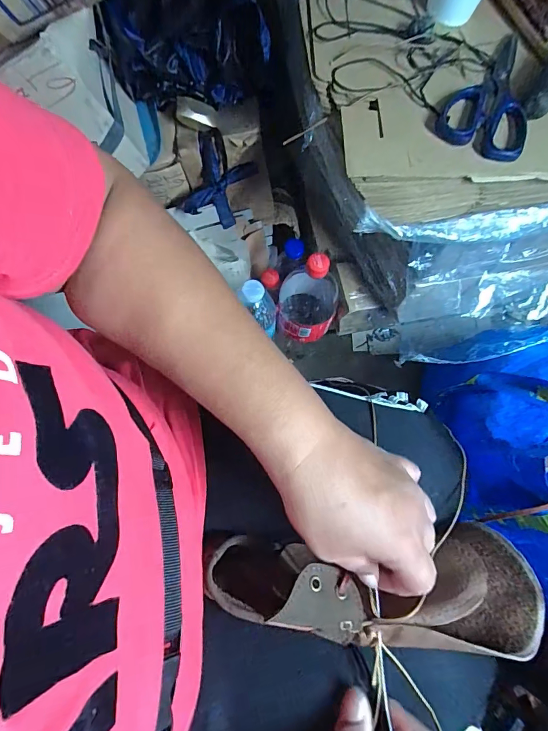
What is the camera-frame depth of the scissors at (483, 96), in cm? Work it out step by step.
Edges: (506, 36), (506, 163)
True span across the line of sight: about 12.8 cm
Span in pixels = 163 - 36 = 127 px
Focal length: about 390 px
Depth = focal length * true span / span in pixels = 390 * 12.8 / 127 = 39.3 cm
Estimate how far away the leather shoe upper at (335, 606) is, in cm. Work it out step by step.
Edges: (205, 565), (543, 595)
True span across the line of sight: about 25.2 cm
Span in pixels = sqrt((543 - 205)^2 + (595 - 565)^2) = 339 px
Depth = focal length * true span / span in pixels = 390 * 25.2 / 339 = 29.0 cm
